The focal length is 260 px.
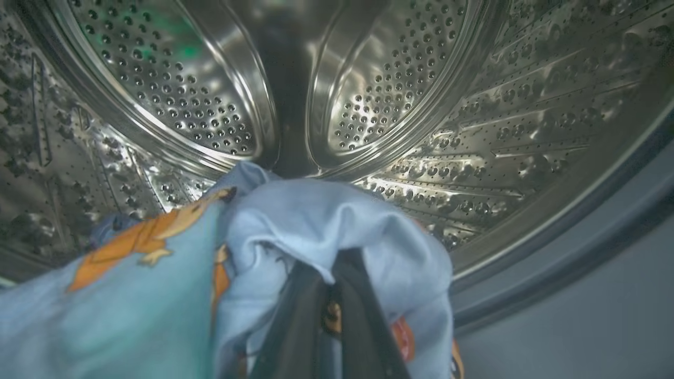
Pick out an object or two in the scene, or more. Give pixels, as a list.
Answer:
- gasket (579,232)
- drum (211,105)

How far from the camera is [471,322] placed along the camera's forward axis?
0.434ft
